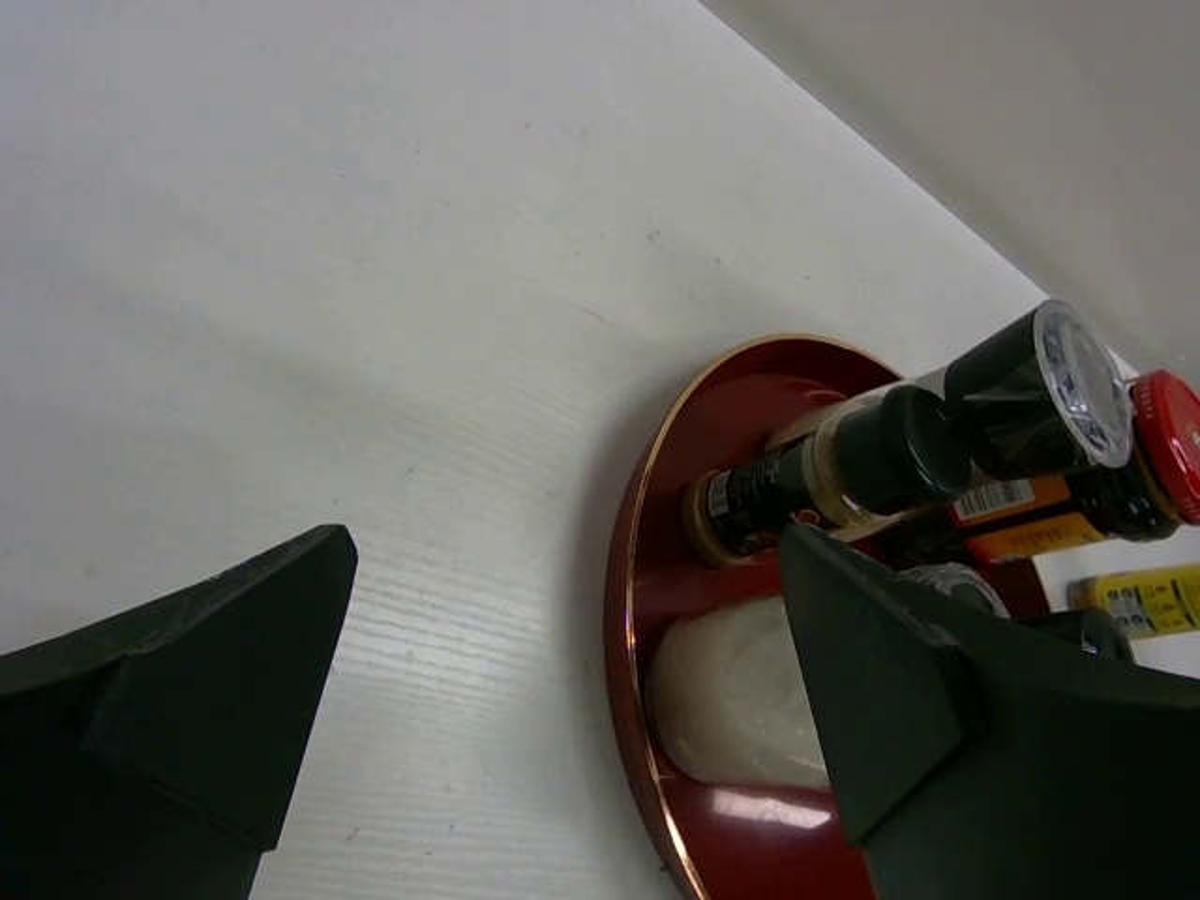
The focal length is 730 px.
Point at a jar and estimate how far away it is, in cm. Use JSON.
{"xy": [882, 460], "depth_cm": 22.6}
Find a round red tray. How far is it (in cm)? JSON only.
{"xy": [732, 842], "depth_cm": 26.6}
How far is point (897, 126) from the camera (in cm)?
55.3
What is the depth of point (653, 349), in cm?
33.1
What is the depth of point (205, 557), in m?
0.203
